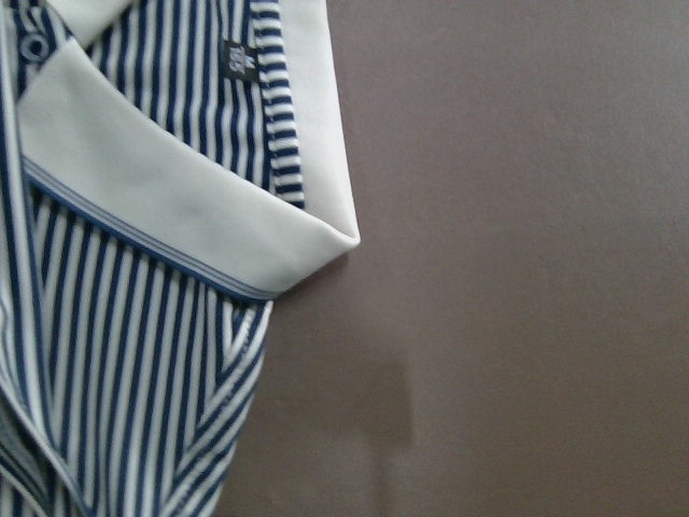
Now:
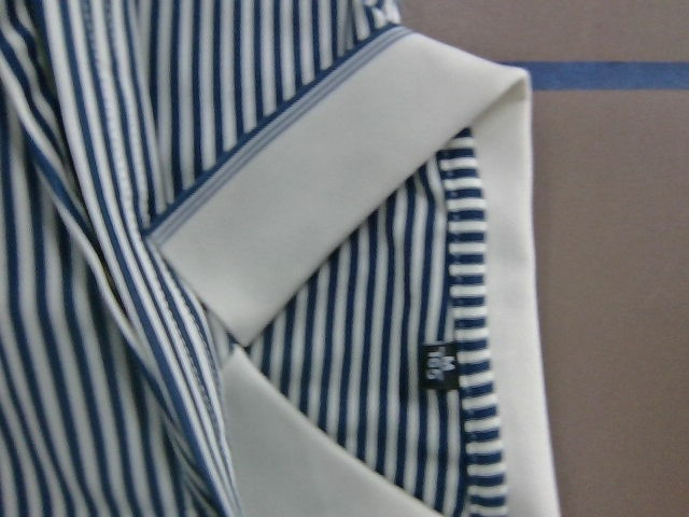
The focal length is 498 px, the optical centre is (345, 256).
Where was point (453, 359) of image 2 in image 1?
[254, 60]
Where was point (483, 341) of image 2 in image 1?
[279, 48]
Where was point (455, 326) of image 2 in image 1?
[255, 35]
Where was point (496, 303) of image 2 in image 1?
[290, 23]
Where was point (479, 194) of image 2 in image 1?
out of view
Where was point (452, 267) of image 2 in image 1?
out of view
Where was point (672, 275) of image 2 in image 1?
[449, 25]
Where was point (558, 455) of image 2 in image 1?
[356, 158]
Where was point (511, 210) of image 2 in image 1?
out of view
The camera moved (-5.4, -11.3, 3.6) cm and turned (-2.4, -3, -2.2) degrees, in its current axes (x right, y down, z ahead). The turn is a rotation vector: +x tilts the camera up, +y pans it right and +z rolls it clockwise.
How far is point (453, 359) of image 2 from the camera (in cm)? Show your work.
Same point in image 1: (254, 60)
Lens distortion: small
With the camera's turn undone = (254, 60) rotated by (2.4, 3, 2.2) degrees = (287, 34)
Shift in y = 34 - 359 = -325 px
Pixels from centre = 34 - 256 = -222 px
Depth = (focal length · move down - pixels from centre · move ahead) / shift = (498 · (-11.3) - (-222) · 3.6) / (-325) = (-5627.4 - (-799.2)) / (-325) = -4828.2 / (-325) = 14.9 cm
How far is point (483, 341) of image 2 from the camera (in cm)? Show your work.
Same point in image 1: (279, 48)
Lens distortion: small
With the camera's turn undone = (279, 48) rotated by (2.4, 3, 2.2) degrees = (313, 22)
Shift in y = 22 - 341 = -319 px
Pixels from centre = 22 - 256 = -234 px
Depth = (focal length · move down - pixels from centre · move ahead) / shift = (498 · (-11.3) - (-234) · 3.6) / (-319) = (-5627.4 - (-842.4)) / (-319) = -4785 / (-319) = 15.0 cm
